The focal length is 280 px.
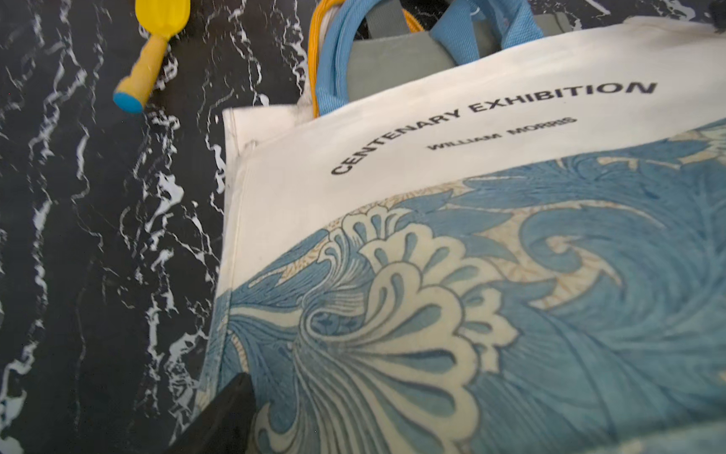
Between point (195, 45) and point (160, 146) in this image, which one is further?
point (195, 45)

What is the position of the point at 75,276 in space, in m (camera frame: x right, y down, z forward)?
(-0.266, 0.043, 0.252)

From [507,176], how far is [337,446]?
0.346 ft

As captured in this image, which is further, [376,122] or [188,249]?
[188,249]

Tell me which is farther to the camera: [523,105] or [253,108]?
[253,108]

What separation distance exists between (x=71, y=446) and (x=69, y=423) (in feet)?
0.05

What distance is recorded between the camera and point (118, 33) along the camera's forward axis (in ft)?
1.10

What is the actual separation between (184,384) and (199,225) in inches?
5.05

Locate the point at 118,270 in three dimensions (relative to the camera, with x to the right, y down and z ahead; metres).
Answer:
(-0.225, 0.038, 0.252)

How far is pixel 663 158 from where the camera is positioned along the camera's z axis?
10.2 centimetres

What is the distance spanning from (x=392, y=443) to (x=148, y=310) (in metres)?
0.26

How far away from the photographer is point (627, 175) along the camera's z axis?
0.325ft

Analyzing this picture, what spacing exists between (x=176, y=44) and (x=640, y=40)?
433 millimetres

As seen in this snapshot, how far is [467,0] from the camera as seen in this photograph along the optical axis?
27.3 cm

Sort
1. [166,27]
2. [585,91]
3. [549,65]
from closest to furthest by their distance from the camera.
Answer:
[585,91]
[549,65]
[166,27]

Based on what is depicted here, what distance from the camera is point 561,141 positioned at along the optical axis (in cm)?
12.7

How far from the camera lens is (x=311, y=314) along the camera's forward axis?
0.329 feet

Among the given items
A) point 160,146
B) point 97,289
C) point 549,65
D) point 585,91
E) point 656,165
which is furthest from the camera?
point 160,146

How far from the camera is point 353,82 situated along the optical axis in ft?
0.84

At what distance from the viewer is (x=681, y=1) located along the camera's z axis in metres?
0.35

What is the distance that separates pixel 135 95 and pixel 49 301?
197mm

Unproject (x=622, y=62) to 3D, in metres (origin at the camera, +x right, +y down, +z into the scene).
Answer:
(0.149, -0.088, 0.167)

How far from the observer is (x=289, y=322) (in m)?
0.10
